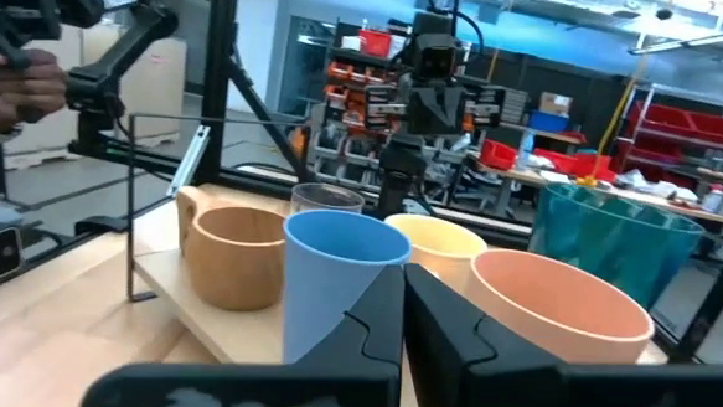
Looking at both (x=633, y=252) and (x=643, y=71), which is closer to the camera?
(x=633, y=252)

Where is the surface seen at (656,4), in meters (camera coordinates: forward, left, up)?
(4.265, -3.143, 2.119)

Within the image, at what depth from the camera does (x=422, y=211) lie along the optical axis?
2.568 feet

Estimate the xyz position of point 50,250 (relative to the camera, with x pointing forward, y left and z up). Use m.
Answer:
(0.435, 0.343, -0.051)

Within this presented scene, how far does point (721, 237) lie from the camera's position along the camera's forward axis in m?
3.45

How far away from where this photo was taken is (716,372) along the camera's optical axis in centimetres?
3.4

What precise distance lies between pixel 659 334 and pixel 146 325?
0.59m

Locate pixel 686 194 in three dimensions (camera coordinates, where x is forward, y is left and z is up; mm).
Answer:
(2552, -2090, 59)

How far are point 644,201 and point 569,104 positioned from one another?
8.683 ft

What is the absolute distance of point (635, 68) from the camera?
14.707 feet

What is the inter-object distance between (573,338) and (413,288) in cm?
9.2

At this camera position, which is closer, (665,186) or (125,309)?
(125,309)

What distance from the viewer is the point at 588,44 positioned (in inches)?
177.32

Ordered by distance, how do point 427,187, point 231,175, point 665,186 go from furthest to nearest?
point 665,186, point 427,187, point 231,175

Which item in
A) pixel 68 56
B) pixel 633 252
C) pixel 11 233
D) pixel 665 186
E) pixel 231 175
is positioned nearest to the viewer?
pixel 633 252

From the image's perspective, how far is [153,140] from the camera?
3.98 metres

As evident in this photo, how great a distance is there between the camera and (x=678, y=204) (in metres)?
2.38

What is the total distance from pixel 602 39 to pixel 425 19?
16.420ft

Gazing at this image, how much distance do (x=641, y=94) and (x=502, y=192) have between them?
299.9cm

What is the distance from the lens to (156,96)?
3.90m

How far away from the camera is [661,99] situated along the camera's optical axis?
445.5 cm

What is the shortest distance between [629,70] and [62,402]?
555.4cm

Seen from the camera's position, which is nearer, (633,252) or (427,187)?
(633,252)
